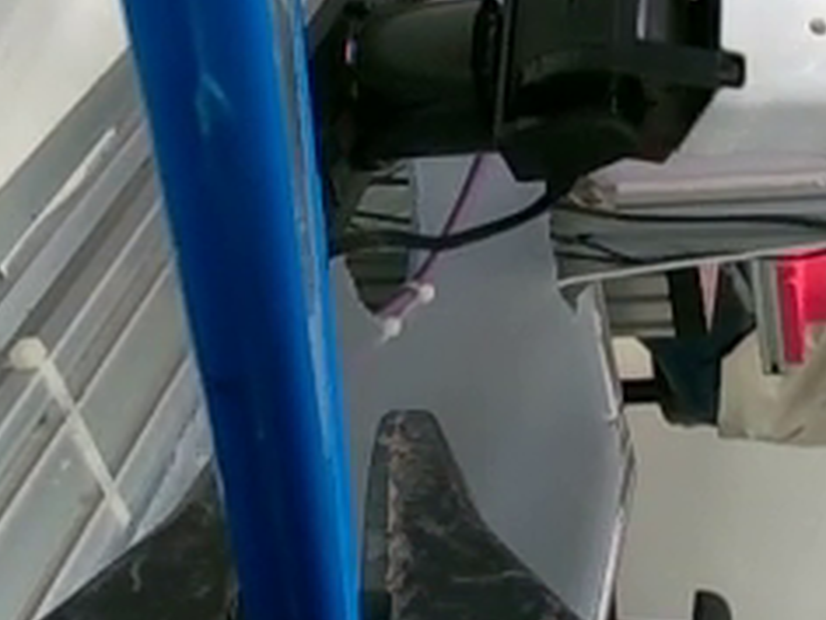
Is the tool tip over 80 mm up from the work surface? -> Yes
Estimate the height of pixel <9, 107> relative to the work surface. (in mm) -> 0 mm
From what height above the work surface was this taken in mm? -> 216 mm
